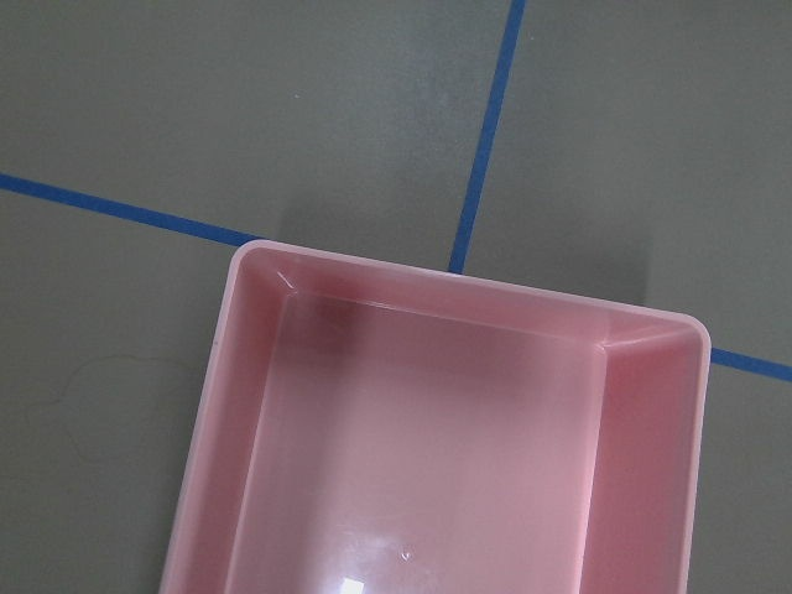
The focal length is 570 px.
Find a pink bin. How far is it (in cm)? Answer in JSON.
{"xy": [413, 432], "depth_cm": 37.4}
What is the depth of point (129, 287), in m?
0.383
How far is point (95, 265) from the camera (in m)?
0.384
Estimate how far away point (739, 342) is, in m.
0.392
